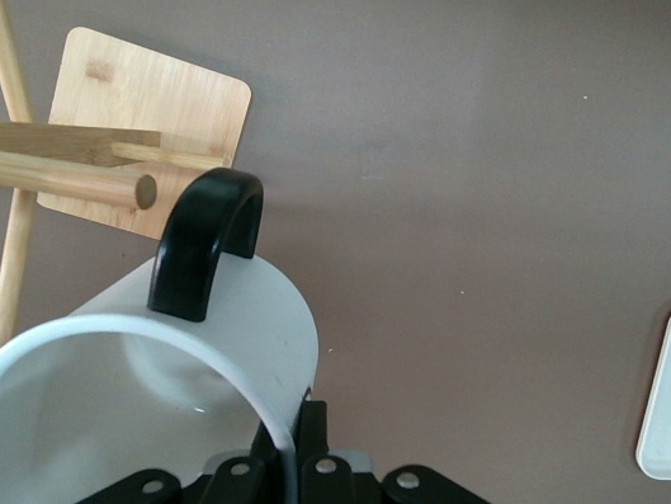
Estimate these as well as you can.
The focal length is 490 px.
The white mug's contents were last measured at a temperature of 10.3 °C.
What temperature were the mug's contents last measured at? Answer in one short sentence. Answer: The mug's contents were last measured at 10.3 °C.
How much extra distance from the camera does the cup @ (146, 403) have compared with the point at (28, 424), in m? Leave out the unit. Answer: 0.042
What is the depth value of the wooden peg @ (38, 173), in m? Leave out the unit. Answer: 0.137
Checking: how far is the point at (216, 494) from my camera right now, in m? Leave out the unit. Answer: 0.106
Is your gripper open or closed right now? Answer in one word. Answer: Closed
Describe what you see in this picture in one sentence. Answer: A gripper with black fingers holds the rim of a white mug with a black handle above a grey-brown surface, with a wooden rack and base at the upper left and the edge of a white object at the right.
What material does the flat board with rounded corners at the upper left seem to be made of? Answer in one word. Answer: Wood
Is the point at (31, 448) further away from the camera than the black loop handle @ (208, 244)? Write 1 for yes and 0 for no. Answer: 1
